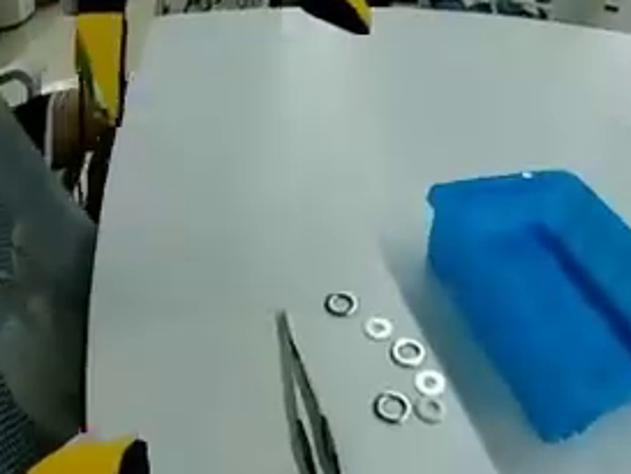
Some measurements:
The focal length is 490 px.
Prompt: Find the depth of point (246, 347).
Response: 26.5 cm

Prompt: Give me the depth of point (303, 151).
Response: 42.0 cm

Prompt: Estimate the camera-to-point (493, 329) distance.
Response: 24.9 cm

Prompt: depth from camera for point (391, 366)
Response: 25.7 cm

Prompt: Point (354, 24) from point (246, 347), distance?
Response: 18.5 cm

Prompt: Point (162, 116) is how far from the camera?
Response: 46.8 cm

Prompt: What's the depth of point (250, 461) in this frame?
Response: 21.5 cm

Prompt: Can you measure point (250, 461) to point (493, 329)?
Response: 14.5 cm

